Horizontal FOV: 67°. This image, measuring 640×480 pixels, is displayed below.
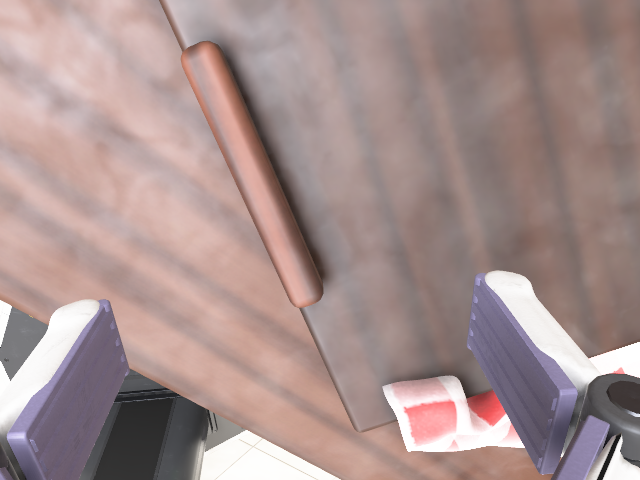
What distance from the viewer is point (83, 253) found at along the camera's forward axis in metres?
0.29

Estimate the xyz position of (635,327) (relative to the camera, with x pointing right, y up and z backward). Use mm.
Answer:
(169, -47, -260)

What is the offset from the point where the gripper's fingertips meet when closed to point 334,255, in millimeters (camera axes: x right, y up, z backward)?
(14, 14, -112)

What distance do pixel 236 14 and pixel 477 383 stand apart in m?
0.23

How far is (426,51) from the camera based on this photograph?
0.711 feet

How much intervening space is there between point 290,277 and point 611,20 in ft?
0.60

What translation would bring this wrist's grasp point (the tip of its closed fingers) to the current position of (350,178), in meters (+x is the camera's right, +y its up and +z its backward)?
(0.021, 0.052, -0.100)

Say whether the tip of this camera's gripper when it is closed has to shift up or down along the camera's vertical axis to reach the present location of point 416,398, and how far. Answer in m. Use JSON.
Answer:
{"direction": "down", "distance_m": 0.061}

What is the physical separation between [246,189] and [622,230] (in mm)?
187

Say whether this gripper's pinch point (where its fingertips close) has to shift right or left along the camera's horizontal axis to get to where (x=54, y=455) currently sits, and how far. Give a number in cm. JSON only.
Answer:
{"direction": "left", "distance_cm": 4.6}

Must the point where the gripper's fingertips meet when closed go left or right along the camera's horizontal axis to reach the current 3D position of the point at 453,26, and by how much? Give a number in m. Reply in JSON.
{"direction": "right", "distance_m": 0.065}

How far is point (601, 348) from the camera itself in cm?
26.3

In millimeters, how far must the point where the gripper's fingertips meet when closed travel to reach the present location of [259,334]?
204

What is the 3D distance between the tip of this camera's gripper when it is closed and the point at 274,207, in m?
0.10

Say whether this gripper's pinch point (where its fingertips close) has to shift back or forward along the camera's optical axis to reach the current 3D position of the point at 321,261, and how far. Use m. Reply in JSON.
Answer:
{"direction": "forward", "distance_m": 0.113}

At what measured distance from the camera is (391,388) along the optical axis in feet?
0.87

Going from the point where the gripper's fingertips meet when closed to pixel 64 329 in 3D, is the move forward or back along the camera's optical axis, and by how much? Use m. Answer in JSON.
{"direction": "back", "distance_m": 0.020}

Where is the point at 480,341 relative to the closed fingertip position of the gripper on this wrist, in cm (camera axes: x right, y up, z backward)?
(4.9, -0.5, 0.6)

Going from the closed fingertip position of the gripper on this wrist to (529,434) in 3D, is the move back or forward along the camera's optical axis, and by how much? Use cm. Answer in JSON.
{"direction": "back", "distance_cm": 2.9}

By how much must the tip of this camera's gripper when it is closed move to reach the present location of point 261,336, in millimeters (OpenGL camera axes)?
(-34, -44, -198)
